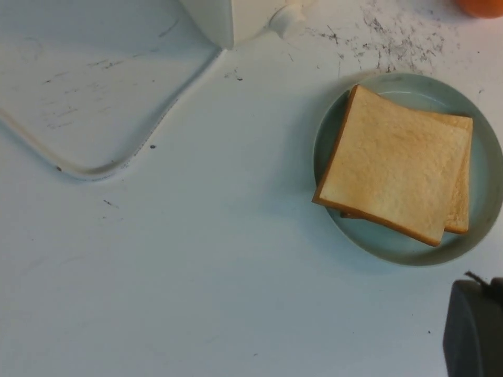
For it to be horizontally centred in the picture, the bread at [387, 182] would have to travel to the left.
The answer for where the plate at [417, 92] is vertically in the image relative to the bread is up.
